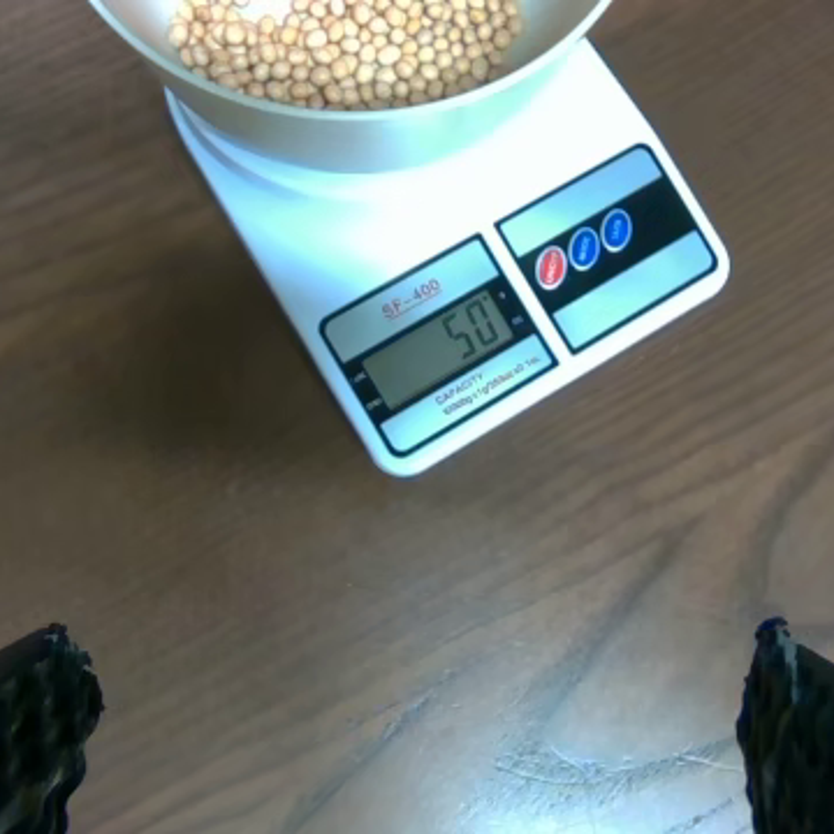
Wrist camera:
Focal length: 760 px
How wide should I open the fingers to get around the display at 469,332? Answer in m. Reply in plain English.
Around 0.021 m, I'd say.

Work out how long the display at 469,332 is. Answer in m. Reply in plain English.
I'd guess 0.052 m.

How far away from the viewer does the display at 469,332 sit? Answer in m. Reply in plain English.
0.269 m or so.

